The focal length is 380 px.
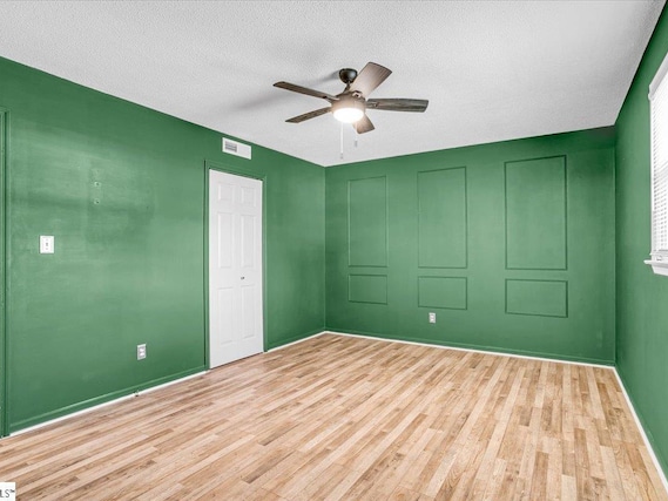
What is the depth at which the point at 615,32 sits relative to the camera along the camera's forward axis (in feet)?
7.75

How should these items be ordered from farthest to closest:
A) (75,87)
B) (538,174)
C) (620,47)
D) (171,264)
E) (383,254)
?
(383,254) > (538,174) > (171,264) > (75,87) > (620,47)

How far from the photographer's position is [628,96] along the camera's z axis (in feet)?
10.6

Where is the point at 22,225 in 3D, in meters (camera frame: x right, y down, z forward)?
(-2.25, -0.18, 2.73)

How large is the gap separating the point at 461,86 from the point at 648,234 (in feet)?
5.67

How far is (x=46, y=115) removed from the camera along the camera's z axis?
2887 mm

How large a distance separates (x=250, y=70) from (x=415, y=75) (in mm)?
1255

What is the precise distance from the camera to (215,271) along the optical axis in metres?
4.29

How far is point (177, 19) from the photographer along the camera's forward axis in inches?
88.3

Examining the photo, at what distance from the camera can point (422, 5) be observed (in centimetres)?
210

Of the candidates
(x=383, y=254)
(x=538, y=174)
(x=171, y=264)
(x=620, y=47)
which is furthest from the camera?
(x=383, y=254)

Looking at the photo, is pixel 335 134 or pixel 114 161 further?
pixel 335 134

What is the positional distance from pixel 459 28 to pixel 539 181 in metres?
2.83

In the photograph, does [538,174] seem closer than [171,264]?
No

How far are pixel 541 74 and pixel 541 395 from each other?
2.69 metres

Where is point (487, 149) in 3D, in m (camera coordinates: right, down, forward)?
(1.96, -1.29, 4.84)

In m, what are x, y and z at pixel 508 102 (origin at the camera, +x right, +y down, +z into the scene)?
(1.61, -1.36, 3.48)

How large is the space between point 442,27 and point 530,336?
3705 millimetres

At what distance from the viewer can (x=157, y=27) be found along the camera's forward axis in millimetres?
2320

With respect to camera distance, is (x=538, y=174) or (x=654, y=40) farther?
(x=538, y=174)

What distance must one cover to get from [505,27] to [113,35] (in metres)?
2.45

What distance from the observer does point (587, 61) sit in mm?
2727

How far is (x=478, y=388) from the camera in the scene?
3.54 meters
